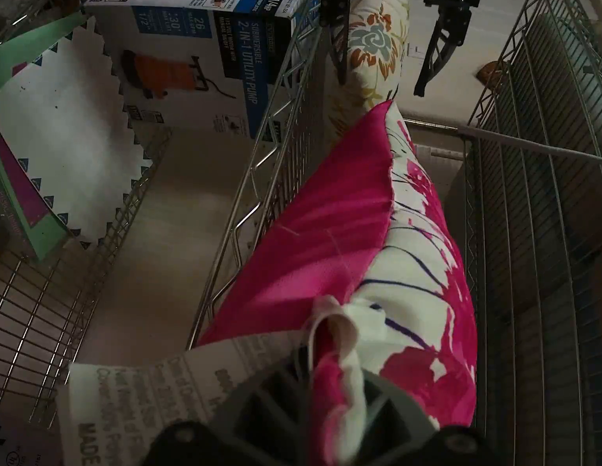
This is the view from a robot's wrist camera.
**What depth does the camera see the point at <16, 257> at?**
about 0.536 m

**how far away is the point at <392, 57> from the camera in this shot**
about 0.501 m

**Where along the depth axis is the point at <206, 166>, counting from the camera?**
about 0.962 m

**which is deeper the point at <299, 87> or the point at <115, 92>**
the point at <115, 92>

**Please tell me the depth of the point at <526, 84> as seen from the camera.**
about 0.654 m

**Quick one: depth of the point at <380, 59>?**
about 0.476 m

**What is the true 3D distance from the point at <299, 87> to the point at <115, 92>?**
about 0.386 m

